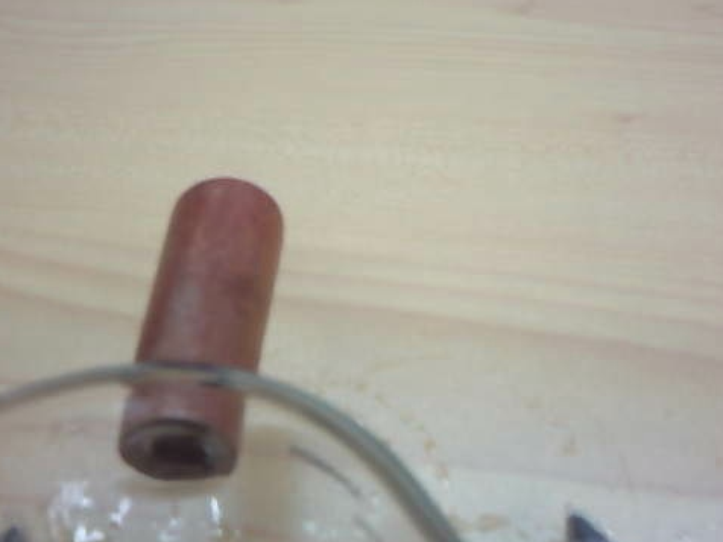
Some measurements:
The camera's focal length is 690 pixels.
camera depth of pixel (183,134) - 20.4 cm
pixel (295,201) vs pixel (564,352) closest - pixel (564,352)
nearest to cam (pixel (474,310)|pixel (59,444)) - pixel (59,444)
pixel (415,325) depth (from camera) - 14.6 cm
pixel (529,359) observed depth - 13.8 cm
